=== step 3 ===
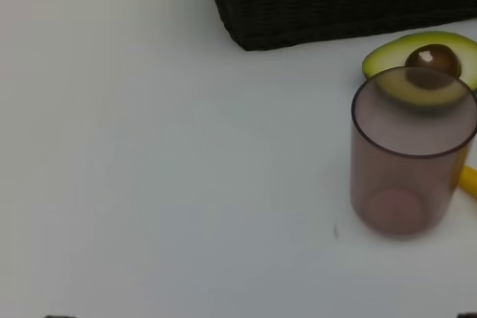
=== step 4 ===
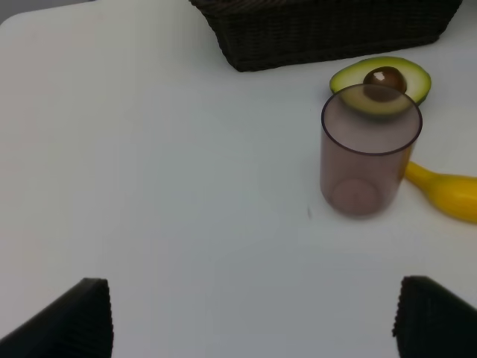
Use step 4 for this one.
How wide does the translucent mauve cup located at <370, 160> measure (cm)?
about 6.1 centimetres

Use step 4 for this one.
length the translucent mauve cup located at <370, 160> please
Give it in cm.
about 10.4 centimetres

